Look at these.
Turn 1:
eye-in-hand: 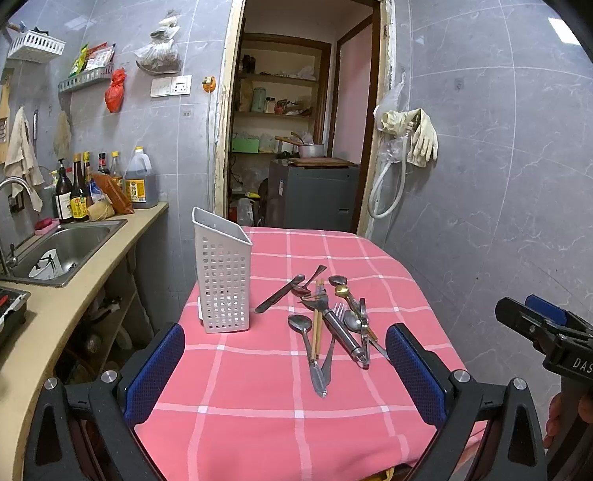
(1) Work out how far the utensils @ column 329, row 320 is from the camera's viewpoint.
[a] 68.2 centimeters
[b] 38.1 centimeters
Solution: [b]
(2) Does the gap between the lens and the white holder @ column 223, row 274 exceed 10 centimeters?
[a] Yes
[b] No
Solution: [a]
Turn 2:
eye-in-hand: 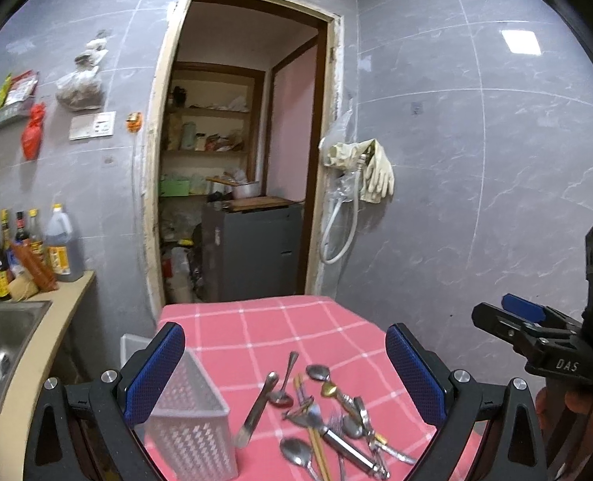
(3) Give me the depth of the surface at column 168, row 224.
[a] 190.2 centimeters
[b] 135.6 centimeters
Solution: [a]
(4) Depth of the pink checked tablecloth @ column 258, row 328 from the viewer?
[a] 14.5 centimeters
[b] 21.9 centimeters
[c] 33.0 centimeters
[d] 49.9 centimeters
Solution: [d]
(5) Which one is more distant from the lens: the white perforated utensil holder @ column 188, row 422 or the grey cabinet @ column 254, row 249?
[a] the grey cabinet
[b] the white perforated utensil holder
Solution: [a]
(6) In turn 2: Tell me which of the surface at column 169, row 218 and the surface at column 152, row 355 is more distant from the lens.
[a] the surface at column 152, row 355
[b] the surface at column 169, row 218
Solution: [b]
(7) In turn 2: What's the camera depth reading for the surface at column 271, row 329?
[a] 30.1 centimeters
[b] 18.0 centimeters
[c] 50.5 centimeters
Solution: [c]
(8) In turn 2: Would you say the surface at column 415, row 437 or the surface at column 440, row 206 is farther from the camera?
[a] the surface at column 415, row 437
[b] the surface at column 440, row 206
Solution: [b]
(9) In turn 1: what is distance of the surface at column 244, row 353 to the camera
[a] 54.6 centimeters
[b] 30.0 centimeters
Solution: [b]
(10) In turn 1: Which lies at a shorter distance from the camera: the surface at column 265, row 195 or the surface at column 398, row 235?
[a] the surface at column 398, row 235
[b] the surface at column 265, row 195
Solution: [a]
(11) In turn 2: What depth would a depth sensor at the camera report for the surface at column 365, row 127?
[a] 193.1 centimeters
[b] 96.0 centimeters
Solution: [b]
